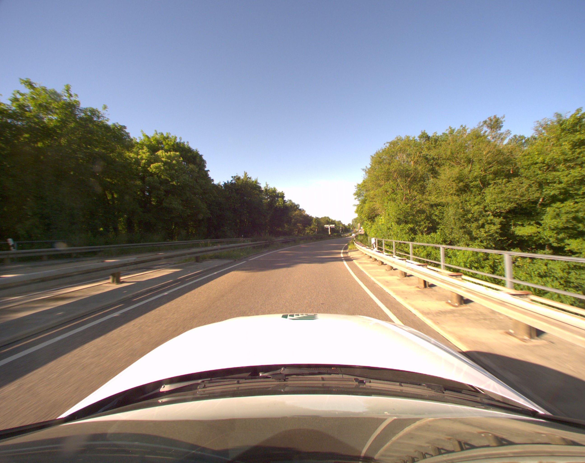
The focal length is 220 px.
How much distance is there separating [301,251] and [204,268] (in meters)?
9.93

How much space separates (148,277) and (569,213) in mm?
19344

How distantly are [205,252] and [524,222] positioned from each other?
61.9 ft

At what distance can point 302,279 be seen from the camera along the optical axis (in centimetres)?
713

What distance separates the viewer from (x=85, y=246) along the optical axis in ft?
43.2

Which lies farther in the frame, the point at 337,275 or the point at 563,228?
the point at 563,228

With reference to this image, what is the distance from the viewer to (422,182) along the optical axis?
17.9 meters

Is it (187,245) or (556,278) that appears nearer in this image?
(556,278)

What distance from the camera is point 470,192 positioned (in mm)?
14774

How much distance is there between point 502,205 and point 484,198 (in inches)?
75.8

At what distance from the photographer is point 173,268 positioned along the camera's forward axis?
829cm

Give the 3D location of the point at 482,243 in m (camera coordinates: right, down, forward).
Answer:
(10.68, 0.77, 12.58)

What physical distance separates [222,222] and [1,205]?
771 inches

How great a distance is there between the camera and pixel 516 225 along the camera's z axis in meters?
14.9

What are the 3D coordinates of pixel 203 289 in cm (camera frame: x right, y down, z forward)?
(-241, 152, 568)

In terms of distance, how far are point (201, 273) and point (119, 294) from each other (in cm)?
289

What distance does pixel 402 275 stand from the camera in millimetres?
6954

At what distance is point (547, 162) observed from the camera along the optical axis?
12091 millimetres

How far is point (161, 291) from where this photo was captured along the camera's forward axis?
18.0 feet

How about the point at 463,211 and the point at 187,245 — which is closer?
the point at 463,211

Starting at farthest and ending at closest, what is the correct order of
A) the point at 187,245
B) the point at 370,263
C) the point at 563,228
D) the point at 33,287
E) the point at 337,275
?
1. the point at 187,245
2. the point at 563,228
3. the point at 370,263
4. the point at 337,275
5. the point at 33,287

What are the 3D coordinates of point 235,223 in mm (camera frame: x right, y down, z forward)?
(-10222, -1121, 36589)

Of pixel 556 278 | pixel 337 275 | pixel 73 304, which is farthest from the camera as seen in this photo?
pixel 556 278
